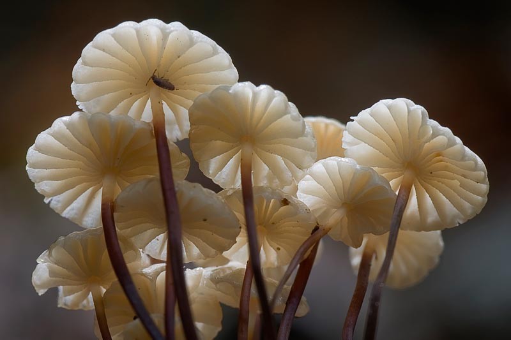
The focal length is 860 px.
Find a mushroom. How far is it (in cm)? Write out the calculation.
Position in the image: (153, 96)
Edge pixels: (143, 22), (194, 338)
Apparent span = sqrt((194 - 143)**2 + (338 - 22)**2) = 320 px
Actual span ~ 3.1 cm
Depth = focal length * actual span / apparent span = 860 * 3.1 / 320 = 8.3 cm
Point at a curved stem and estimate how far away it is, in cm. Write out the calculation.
Position in the image: (296, 294)
Edge pixels: (280, 339), (318, 242)
Apparent span = sqrt((318 - 280)**2 + (339 - 242)**2) = 104 px
Actual span ~ 1.0 cm
Depth = focal length * actual span / apparent span = 860 * 1.0 / 104 = 8.3 cm
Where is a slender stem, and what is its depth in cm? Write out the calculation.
Position in the image: (120, 259)
Edge pixels: (103, 179), (152, 337)
Apparent span = sqrt((152 - 103)**2 + (337 - 179)**2) = 165 px
Actual span ~ 1.5 cm
Depth = focal length * actual span / apparent span = 860 * 1.5 / 165 = 7.8 cm
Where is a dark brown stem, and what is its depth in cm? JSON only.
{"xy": [297, 261], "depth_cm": 8.1}
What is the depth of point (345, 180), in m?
0.08
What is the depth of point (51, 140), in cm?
8.1
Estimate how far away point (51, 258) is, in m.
0.08
